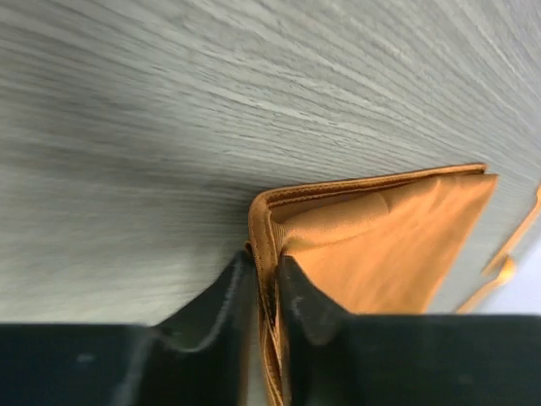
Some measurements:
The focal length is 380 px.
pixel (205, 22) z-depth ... 104 millimeters.
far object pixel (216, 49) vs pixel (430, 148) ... Pixel (430, 148).
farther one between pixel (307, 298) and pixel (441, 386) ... Pixel (307, 298).
